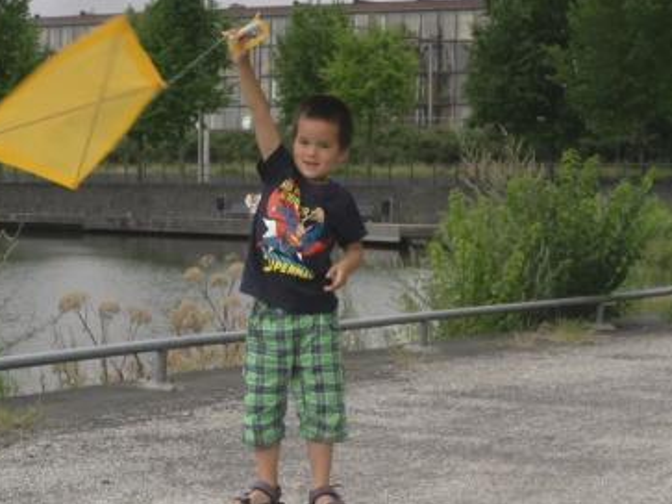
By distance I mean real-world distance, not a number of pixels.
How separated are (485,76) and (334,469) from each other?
1889 inches

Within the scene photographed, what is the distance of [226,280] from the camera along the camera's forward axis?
40.9 ft

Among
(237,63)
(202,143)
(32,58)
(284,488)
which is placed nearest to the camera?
(237,63)

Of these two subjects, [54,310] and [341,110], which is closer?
[341,110]

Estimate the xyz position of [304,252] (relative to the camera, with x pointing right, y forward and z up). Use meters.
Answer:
(-0.11, 5.18, 0.00)

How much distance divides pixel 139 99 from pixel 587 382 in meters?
6.57

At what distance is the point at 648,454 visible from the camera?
283 inches

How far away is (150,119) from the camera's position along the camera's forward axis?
4482 centimetres

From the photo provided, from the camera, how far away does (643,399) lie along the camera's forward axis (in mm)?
9174

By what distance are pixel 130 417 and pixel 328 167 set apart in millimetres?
3357

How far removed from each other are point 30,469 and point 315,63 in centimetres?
5066

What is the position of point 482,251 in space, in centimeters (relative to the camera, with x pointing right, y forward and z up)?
(136, 1348, 1)

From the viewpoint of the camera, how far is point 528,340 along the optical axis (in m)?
12.3

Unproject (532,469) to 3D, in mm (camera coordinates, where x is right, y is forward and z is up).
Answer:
(913, 6760, -1014)

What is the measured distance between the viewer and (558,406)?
346 inches

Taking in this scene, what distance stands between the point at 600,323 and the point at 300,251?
8.78 metres

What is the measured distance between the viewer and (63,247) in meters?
41.1

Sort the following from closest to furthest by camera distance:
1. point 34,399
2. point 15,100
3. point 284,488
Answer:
point 15,100 < point 284,488 < point 34,399

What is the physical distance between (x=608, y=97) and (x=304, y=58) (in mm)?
15142

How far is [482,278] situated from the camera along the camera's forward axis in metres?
13.5

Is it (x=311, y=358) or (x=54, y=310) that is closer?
(x=311, y=358)

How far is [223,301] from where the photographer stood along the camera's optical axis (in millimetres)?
12307

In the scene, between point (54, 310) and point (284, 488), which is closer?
point (284, 488)
